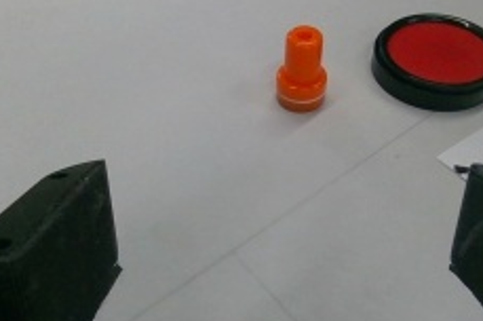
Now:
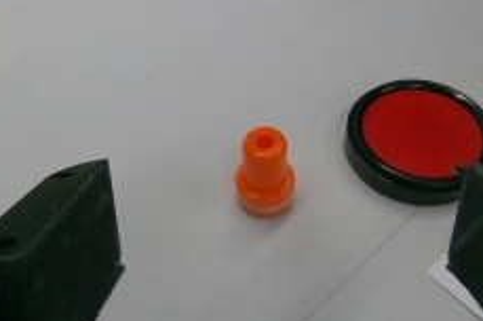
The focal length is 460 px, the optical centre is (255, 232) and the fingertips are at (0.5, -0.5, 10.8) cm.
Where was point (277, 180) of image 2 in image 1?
[313, 75]
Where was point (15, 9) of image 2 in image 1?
out of view
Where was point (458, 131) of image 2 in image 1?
[472, 54]
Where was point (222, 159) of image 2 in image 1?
[265, 70]
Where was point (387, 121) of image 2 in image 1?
[410, 44]
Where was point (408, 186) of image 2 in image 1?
[425, 90]
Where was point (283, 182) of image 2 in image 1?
[318, 79]
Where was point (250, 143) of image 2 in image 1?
[292, 37]
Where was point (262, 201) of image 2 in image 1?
[299, 93]
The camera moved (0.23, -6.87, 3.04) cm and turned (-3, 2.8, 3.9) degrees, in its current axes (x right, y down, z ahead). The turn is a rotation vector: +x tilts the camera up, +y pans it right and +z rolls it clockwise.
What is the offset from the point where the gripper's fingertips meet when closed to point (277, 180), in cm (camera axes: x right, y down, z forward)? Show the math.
Match in image 1: (313, 75)
Lens distortion: small
With the camera's turn undone = (313, 75) rotated by (3, -2.8, -3.9) degrees = (279, 45)
Disparity in y = 45 − 180 = -135 px
Pixels from centre = 45 − 232 = -187 px
Depth = (focal length × move down − pixels from centre × move ahead) / disparity = (460 × (-6.87) − (-187) × 3.04) / (-135) = (-3160.2 − (-568.48)) / (-135) = -2591.72 / (-135) = 19.2 cm
Right of the camera = (x − centre x) × depth / focal length = (277 − 255) × 19.2 / 460 = 0.9 cm
Down from the camera = (y − centre y) × depth / focal length = (180 − 232) × 19.2 / 460 = -2.2 cm
From the fingertips = (right, down, depth) − fingertips = (0.9, -2.2, 19.2) − (0.5, -0.5, 10.8) = (0.4, -1.7, 8.4) cm
Is that point where the fingertips would close? no
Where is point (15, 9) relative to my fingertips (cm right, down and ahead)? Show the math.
Match in image 1: out of view, so can't triangulate
Depth by eye ≈ 28.1 cm
Right of the camera ≈ -14.8 cm
Down from the camera ≈ -13.8 cm
From the fingertips = (right, down, depth) − fingertips = (-14.8, -13.8, 28.1) − (0.5, -0.5, 10.8) = (-15.3, -13.3, 17.3) cm
Is that point where the fingertips would close? no
